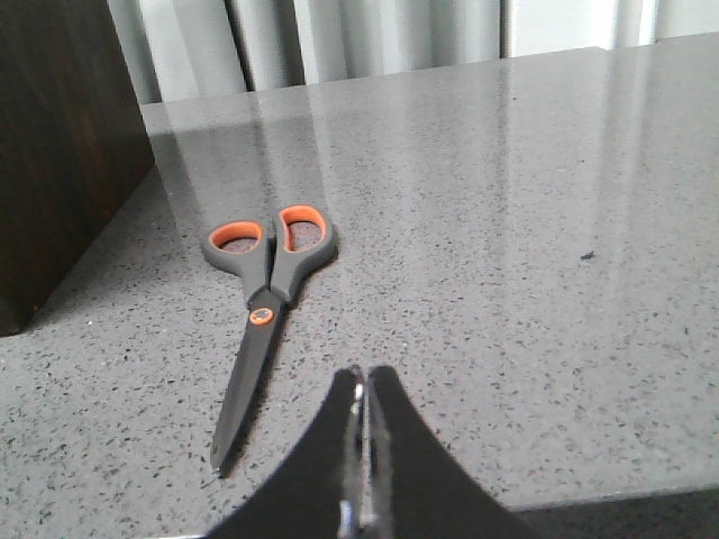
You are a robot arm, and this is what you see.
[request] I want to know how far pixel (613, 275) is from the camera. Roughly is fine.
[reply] 27 centimeters
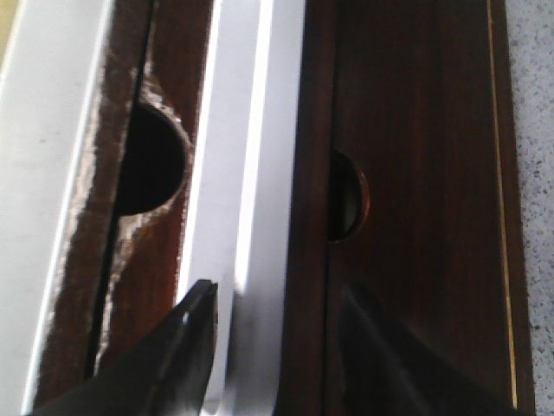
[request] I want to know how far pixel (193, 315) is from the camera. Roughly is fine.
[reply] 9 centimeters
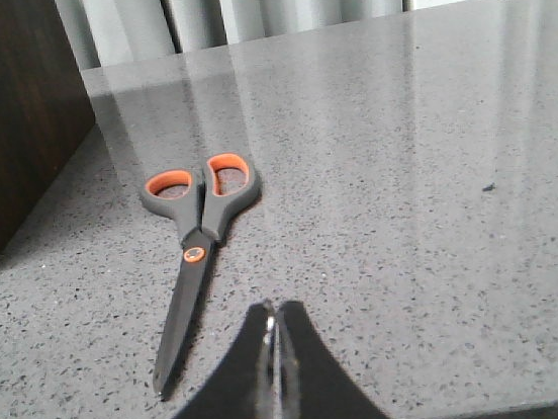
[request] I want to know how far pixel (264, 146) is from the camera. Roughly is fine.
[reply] 38 centimeters
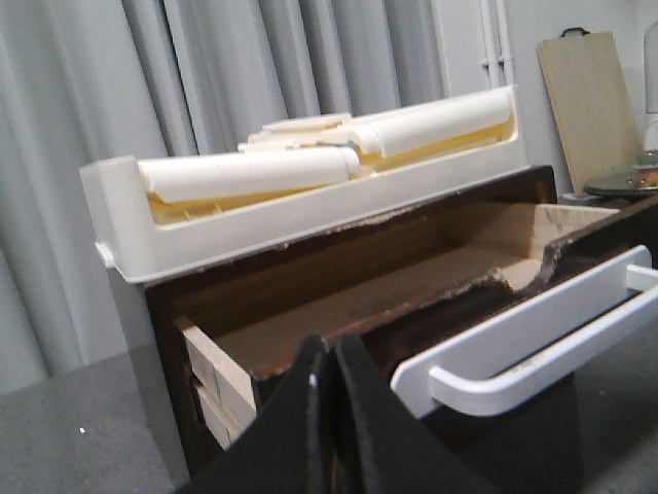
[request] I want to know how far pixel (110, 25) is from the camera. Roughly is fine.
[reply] 75 centimeters
